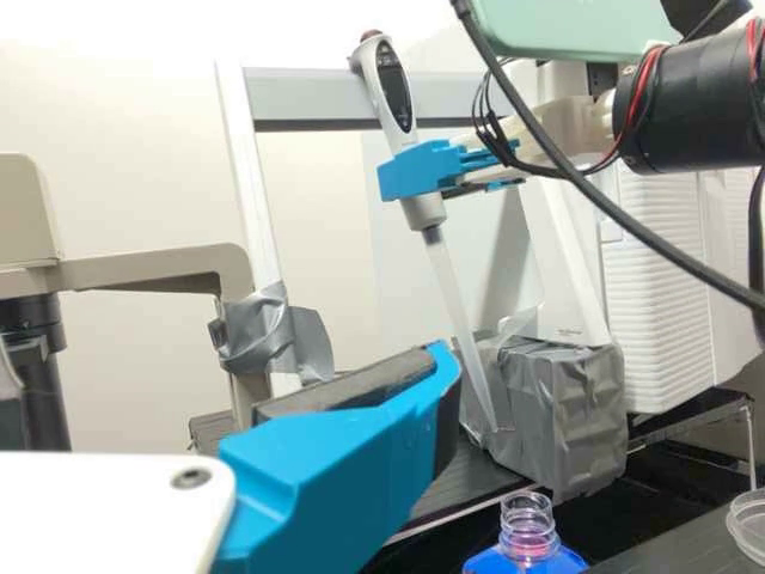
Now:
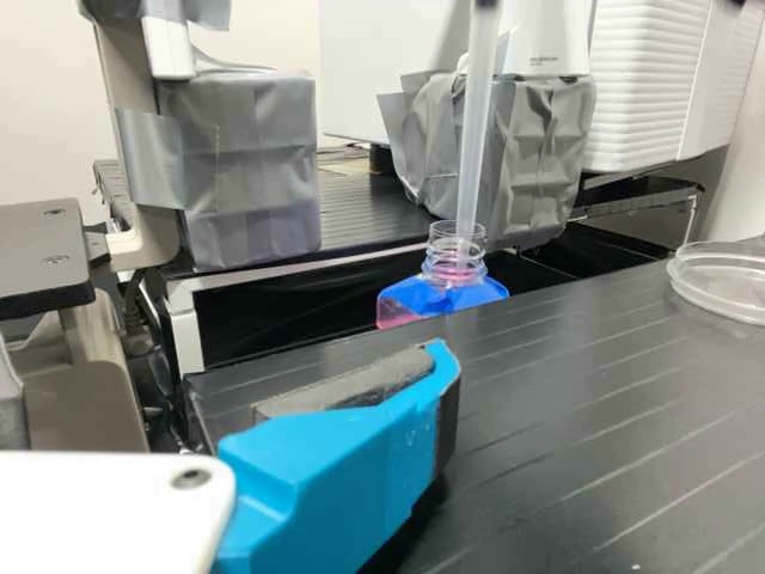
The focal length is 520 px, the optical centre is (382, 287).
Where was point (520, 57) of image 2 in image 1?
[549, 329]
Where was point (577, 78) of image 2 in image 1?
[603, 346]
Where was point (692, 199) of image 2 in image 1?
[744, 409]
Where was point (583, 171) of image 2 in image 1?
[629, 413]
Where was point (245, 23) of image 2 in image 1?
[312, 281]
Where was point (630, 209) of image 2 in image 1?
[685, 431]
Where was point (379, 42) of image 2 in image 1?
[429, 307]
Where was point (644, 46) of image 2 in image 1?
[654, 310]
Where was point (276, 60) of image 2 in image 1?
[339, 305]
